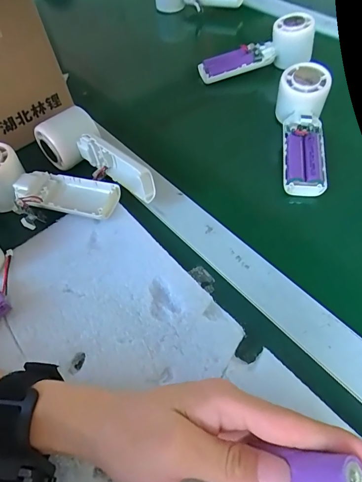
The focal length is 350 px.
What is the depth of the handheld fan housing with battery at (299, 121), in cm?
40.0
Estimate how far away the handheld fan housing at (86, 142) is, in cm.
38.0
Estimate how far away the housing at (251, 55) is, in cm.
50.9
